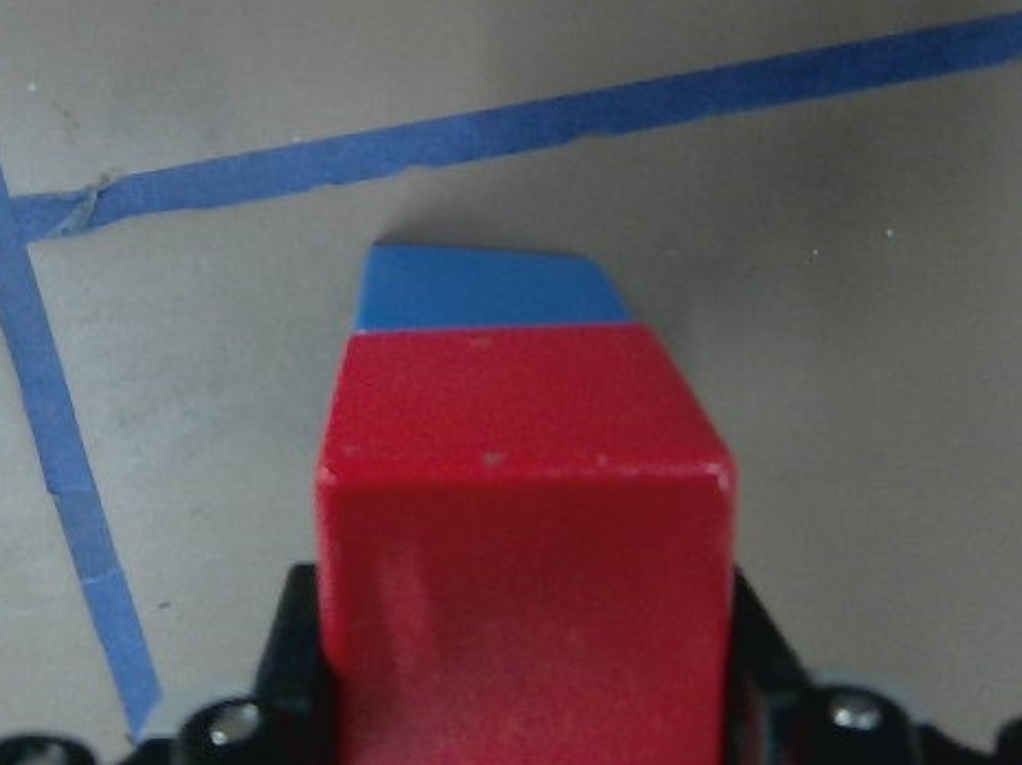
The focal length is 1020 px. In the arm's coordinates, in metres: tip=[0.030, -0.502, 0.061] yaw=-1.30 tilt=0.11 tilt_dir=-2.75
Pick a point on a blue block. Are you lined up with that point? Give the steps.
Blue block: pixel (418, 286)
Going straight down, the gripper lands at: (485, 445)
Gap right in the image: about -0.013 m
Gap up in the image: about 0.043 m
Image right, in the arm's axes = (cos(yaw), sin(yaw)) = (cos(-1.30), sin(-1.30)) = (0.267, -0.964)
Image up, in the arm's axes = (-sin(yaw), cos(yaw)) = (0.964, 0.267)
Move = gap right * image right + gap up * image up = -0.013 * (0.267, -0.964) + 0.043 * (0.964, 0.267) = (0.038, 0.024) m
New position = tip + move = (0.030, -0.502) + (0.038, 0.024) = (0.068, -0.478) m
Distance to move = sqrt(0.038^2 + 0.024^2) = 0.045 m
Lined up (within 0.02 m)? 0.045 >= 0.02, so no
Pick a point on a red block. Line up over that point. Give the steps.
Red block: pixel (526, 484)
Going straight down, the gripper lands at: (485, 445)
Gap right in the image: about 0.000 m
Gap up in the image: about 0.040 m, after correcting for the viewing angle (in raw pixels, the point is below the landing spot)
Image right, in the arm's axes = (cos(yaw), sin(yaw)) = (cos(-1.30), sin(-1.30)) = (0.267, -0.964)
Image up, in the arm's axes = (-sin(yaw), cos(yaw)) = (0.964, 0.267)
Move = gap right * image right + gap up * image up = 0.000 * (0.267, -0.964) + 0.040 * (0.964, 0.267) = (0.039, 0.011) m
New position = tip + move = (0.030, -0.502) + (0.039, 0.011) = (0.069, -0.491) m
Distance to move = sqrt(0.039^2 + 0.011^2) = 0.041 m
Lined up before the move (within 0.02 m)? 0.041 >= 0.02, so no
